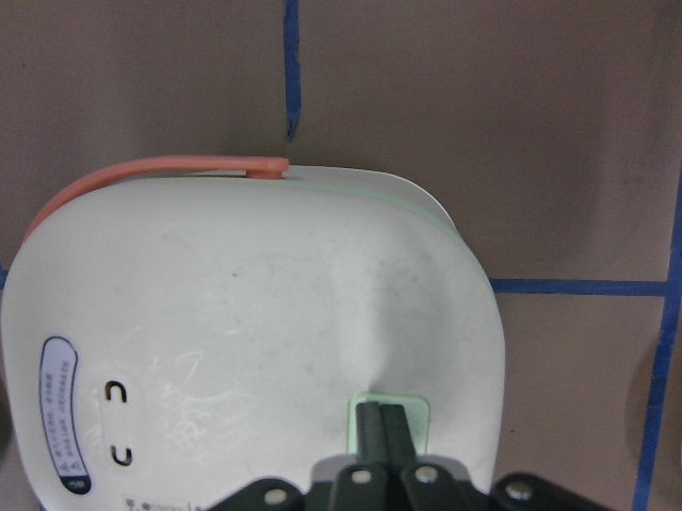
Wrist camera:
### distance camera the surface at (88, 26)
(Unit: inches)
12.8 inches.

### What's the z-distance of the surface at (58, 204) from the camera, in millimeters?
196 millimeters.

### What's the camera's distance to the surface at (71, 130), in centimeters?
34.4 centimeters.

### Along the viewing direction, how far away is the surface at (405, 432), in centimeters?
13.7 centimeters.

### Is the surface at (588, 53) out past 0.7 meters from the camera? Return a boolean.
False

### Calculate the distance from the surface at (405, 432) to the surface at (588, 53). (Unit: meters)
0.258 meters.

